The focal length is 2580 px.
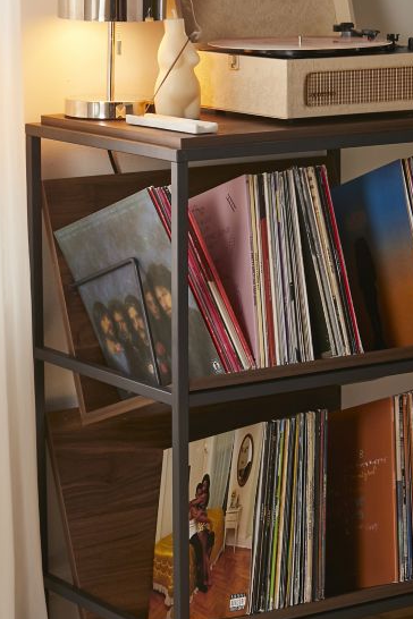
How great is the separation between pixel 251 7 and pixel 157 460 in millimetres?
830

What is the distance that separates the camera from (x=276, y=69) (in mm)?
4033

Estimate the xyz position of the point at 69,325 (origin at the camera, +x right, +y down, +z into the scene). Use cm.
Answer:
(-23, 3, 438)

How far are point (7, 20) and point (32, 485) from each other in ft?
2.57

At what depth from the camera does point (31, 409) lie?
170 inches

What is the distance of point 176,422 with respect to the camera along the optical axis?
3.88 meters

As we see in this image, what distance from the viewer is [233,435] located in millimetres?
4179

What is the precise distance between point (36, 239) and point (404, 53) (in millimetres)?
714

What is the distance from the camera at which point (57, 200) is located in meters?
4.42

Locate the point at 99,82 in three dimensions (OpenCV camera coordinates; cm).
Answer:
(-19, -40, 450)

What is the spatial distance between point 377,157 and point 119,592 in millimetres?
1107

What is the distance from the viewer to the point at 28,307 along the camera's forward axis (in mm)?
4288

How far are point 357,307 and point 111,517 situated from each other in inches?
22.3

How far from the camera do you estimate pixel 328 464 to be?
463cm

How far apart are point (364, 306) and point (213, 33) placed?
55cm

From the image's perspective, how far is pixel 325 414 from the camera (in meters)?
4.31

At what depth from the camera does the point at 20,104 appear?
4215 mm

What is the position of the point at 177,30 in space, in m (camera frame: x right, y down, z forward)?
(-0.05, -0.45, 4.17)
